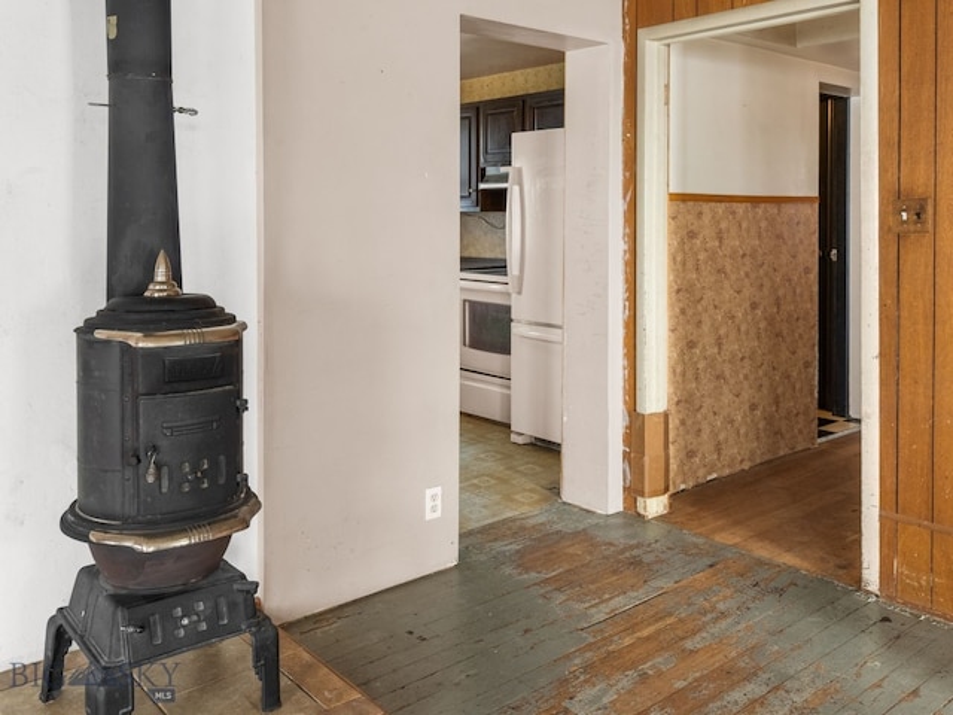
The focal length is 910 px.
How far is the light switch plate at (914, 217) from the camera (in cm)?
293.6
